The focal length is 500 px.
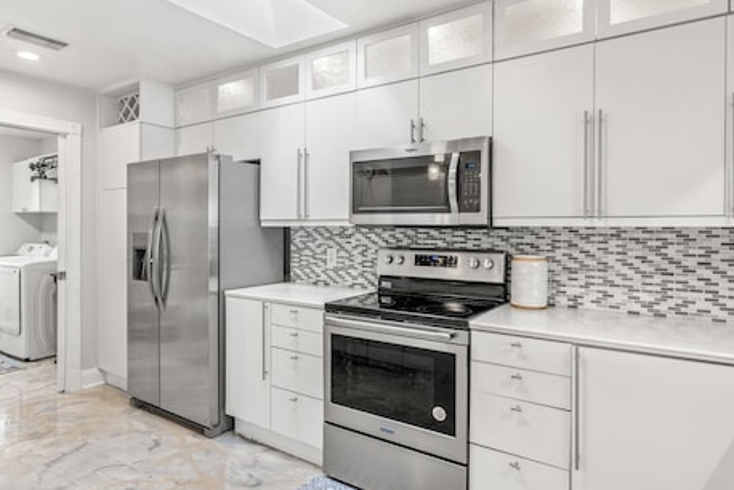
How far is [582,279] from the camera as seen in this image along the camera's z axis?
2544 millimetres

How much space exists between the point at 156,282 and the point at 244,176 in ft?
3.04

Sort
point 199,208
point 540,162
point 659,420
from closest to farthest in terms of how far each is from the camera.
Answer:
point 659,420 < point 540,162 < point 199,208

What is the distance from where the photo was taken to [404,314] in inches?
91.9

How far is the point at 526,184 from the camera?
238 centimetres

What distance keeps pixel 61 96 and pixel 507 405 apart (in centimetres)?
379

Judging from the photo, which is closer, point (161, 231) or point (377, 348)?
point (377, 348)

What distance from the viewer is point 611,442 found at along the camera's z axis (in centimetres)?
192

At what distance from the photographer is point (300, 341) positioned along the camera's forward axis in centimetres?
275

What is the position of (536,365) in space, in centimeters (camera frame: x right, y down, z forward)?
(65, 47, 205)

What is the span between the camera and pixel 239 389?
9.84 feet

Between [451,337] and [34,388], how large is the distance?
352 centimetres

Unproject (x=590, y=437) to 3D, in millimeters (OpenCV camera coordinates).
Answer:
(815, 710, 1957)

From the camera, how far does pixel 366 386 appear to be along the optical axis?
2481 mm

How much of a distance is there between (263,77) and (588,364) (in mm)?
2528

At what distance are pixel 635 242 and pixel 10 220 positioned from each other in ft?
21.0

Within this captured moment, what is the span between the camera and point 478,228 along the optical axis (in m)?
2.71

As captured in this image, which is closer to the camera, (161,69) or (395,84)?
(395,84)

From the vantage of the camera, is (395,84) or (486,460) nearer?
(486,460)

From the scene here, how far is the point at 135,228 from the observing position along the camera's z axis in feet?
11.2

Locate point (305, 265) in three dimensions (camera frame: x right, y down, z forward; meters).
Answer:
(-0.45, 0.14, 3.51)

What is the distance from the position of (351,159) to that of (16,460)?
8.27 feet

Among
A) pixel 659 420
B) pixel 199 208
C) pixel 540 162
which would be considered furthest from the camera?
pixel 199 208
